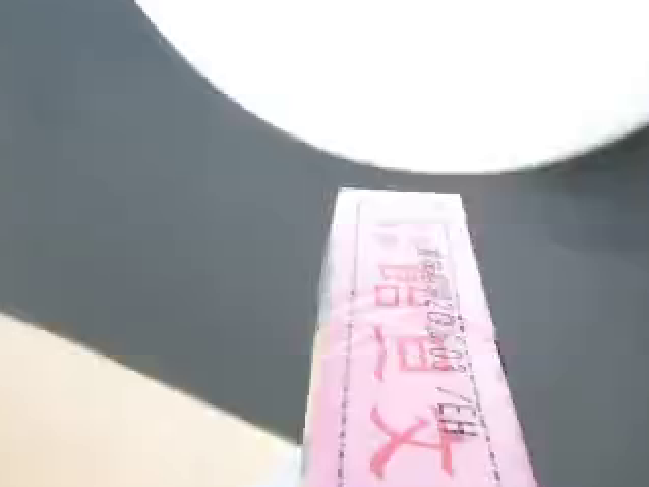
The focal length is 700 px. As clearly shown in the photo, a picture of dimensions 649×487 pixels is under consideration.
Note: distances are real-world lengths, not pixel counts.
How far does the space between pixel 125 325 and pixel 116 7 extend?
10.7cm

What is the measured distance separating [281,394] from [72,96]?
0.114 m

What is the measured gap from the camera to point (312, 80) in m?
0.168

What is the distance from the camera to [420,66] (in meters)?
0.164

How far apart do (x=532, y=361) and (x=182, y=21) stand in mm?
130

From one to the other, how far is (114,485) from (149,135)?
0.155 metres

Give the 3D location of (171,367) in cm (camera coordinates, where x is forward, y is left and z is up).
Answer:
(24.4, 5.3, -4.3)

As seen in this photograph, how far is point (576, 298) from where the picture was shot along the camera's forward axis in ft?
0.612

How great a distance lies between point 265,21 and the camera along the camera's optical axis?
0.553 ft

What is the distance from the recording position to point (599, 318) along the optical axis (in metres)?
0.187

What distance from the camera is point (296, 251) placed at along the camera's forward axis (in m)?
0.206

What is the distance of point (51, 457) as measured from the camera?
0.951ft

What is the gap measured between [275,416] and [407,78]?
0.128 metres

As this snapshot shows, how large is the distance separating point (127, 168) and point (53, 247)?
0.046 metres

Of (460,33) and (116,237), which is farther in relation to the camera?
(116,237)

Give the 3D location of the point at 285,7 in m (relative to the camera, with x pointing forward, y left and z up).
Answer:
(0.167, 0.009, 0.057)

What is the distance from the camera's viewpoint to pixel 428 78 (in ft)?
0.535

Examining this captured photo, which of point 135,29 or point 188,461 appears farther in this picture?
point 188,461

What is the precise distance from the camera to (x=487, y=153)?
15.8 cm

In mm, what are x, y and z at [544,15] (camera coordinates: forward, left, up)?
(154, -48, 50)
